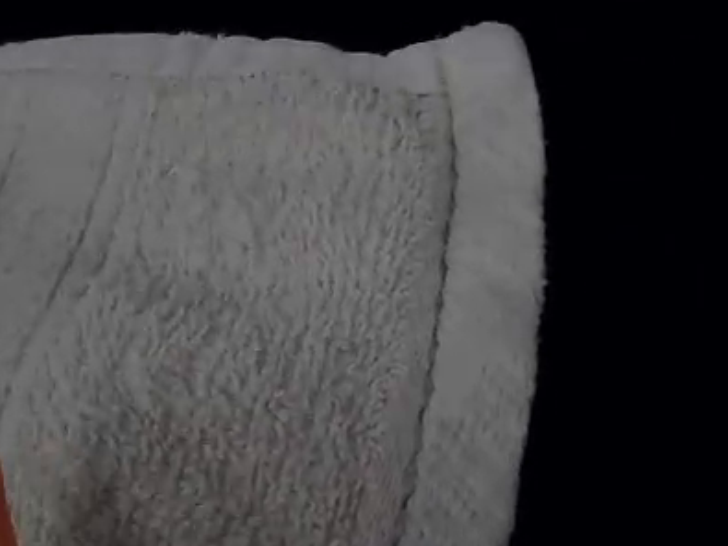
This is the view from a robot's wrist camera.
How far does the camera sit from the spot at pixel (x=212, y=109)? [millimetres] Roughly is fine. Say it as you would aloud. One hundred fifty-six millimetres
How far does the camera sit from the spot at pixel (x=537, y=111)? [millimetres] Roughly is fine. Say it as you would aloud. One hundred forty-seven millimetres
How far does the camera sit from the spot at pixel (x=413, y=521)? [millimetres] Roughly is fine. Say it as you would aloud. One hundred twenty-three millimetres
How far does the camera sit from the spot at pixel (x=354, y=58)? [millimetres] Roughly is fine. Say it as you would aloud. One hundred sixty-one millimetres
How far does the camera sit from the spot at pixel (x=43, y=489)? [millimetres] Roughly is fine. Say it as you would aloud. One hundred twenty-eight millimetres
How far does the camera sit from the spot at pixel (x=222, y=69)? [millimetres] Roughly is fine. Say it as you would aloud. One hundred sixty millimetres
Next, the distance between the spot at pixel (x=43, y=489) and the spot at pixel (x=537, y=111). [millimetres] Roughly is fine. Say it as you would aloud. Eighty-eight millimetres
